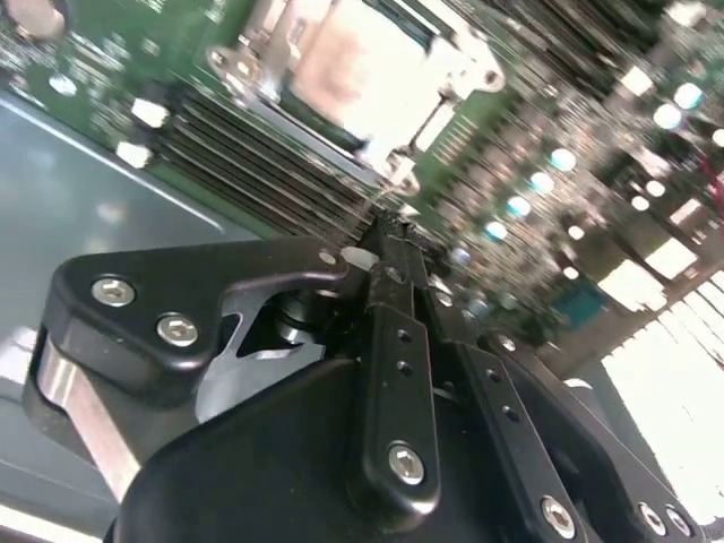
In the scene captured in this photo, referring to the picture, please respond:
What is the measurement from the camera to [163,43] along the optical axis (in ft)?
0.58

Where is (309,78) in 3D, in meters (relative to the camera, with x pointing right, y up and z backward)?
(-0.020, 0.075, -0.175)

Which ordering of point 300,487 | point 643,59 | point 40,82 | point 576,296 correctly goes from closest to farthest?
point 300,487
point 643,59
point 40,82
point 576,296

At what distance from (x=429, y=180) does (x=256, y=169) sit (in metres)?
0.08

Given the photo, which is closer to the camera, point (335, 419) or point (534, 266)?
point (335, 419)

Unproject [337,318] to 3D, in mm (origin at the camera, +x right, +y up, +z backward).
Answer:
(-6, -12, -113)

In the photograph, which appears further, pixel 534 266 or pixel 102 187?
pixel 534 266

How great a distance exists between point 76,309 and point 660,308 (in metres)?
0.22

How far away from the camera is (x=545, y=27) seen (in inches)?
6.56

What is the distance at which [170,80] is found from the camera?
0.606ft

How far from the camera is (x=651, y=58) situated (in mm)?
158

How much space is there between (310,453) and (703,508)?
0.501 feet

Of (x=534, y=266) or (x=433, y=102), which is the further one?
(x=534, y=266)

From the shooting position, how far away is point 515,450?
0.239 feet

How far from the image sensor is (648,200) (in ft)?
0.66

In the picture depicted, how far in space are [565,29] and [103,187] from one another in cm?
20.0

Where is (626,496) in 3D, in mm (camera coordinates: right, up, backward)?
(47, -40, -79)

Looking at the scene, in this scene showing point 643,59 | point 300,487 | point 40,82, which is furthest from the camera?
point 40,82

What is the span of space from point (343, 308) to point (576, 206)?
0.472ft

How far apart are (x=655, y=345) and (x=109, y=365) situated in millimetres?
204

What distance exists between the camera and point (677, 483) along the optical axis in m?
0.15

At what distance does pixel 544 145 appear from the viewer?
0.19 metres

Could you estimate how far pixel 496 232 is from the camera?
208 millimetres
